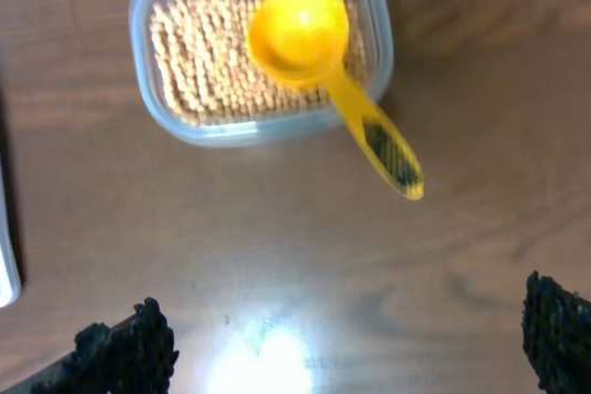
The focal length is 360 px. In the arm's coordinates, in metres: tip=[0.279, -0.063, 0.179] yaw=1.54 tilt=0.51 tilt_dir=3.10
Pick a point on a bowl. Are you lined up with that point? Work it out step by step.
Bowl: at (266, 129)
Going straight down, the gripper lands at: (332, 257)
Error right in the image: about -0.041 m
Error up in the image: about 0.084 m
Image right, in the arm's axes = (cos(yaw), sin(yaw)) = (cos(1.54), sin(1.54)) = (0.031, 1.000)
Image up, in the arm's axes = (-sin(yaw), cos(yaw)) = (-1.000, 0.031)
Move = error right * image right + error up * image up = -0.041 * (0.031, 1.000) + 0.084 * (-1.000, 0.031) = (-0.085, -0.038) m
Goal = tip + move = (0.279, -0.063) + (-0.085, -0.038) = (0.194, -0.101) m
Length of the move = sqrt((-0.085)^2 + (-0.038)^2) = 0.093 m
Lined up (within 0.02 m)? 0.093 >= 0.02, so no
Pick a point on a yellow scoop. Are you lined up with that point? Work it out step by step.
Yellow scoop: at (298, 29)
Going straight down, the gripper lands at: (332, 257)
Error right in the image: about -0.024 m
Error up in the image: about 0.157 m
Image right, in the arm's axes = (cos(yaw), sin(yaw)) = (cos(1.54), sin(1.54)) = (0.031, 1.000)
Image up, in the arm's axes = (-sin(yaw), cos(yaw)) = (-1.000, 0.031)
Move = error right * image right + error up * image up = -0.024 * (0.031, 1.000) + 0.157 * (-1.000, 0.031) = (-0.158, -0.019) m
Goal = tip + move = (0.279, -0.063) + (-0.158, -0.019) = (0.121, -0.082) m
Length of the move = sqrt((-0.158)^2 + (-0.019)^2) = 0.159 m
Lined up (within 0.02 m)? 0.159 >= 0.02, so no
